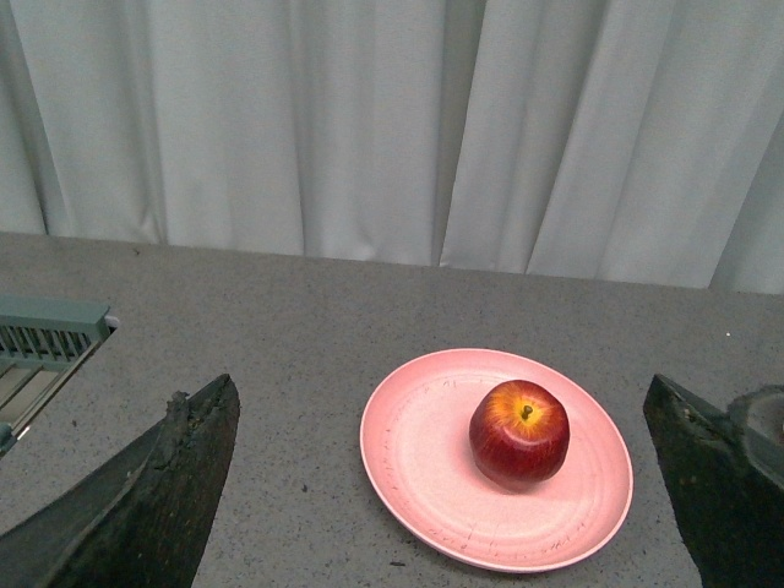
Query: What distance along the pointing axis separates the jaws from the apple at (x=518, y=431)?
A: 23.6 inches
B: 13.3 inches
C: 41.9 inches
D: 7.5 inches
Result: D
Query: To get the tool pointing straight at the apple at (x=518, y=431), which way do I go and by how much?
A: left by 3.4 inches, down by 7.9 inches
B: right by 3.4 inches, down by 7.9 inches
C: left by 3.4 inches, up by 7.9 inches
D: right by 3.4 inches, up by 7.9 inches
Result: B
